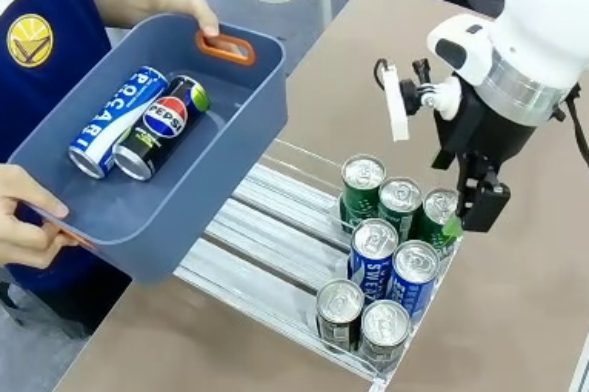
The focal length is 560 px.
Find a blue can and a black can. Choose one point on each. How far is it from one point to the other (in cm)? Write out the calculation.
Blue can: at (89, 151), depth ≈ 56.4 cm
Black can: at (154, 136), depth ≈ 55.9 cm
Offset across the image ≈ 7.2 cm
Depth offset = 56.4 - 55.9 = 0.5 cm
Total distance = √(offset across the image² + depth offset²) = √(7.2² + 0.5²) = 7.2 cm
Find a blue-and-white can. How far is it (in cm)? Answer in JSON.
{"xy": [414, 262], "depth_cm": 57.6}
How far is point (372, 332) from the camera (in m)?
0.56
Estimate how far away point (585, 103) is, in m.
0.82
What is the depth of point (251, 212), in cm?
79.5
